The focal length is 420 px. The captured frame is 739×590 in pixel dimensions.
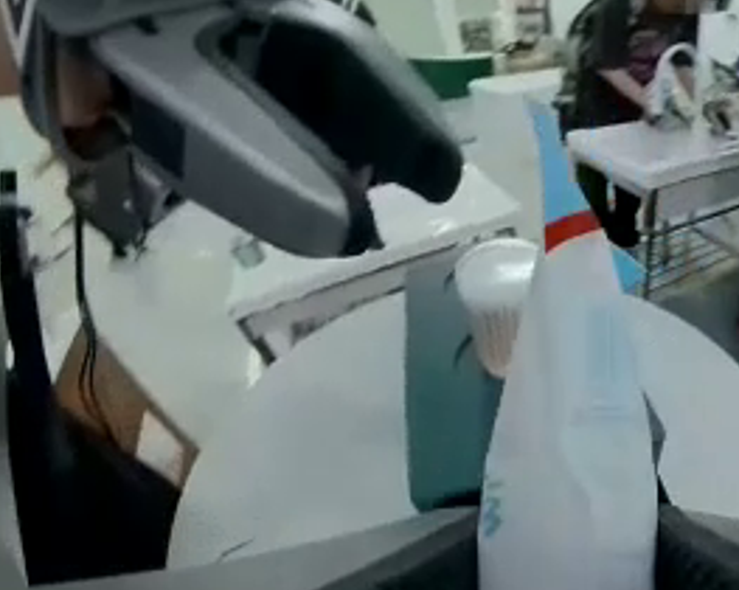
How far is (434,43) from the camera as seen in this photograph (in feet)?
16.836

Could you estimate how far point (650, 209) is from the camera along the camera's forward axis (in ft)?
3.367

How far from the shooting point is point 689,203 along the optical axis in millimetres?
1026

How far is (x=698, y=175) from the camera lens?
3.180ft

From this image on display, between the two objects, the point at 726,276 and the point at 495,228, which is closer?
the point at 495,228

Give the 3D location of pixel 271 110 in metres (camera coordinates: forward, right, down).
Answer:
(0.132, -0.032, -0.054)

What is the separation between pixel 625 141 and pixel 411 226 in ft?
2.457

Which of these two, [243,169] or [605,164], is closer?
[243,169]

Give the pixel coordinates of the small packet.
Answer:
[569, 535]

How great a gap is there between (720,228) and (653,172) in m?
0.795

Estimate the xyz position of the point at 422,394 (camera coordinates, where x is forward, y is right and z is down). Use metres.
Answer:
(0.299, 0.034, 0.069)

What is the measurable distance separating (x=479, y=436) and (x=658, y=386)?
17.7 cm

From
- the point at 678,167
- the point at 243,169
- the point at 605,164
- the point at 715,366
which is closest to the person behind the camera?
the point at 243,169

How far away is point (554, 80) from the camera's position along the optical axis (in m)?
2.957

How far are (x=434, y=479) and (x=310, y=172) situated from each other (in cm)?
19.1

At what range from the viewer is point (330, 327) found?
518 millimetres

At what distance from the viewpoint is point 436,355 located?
1.066ft

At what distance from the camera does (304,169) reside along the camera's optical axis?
128 millimetres
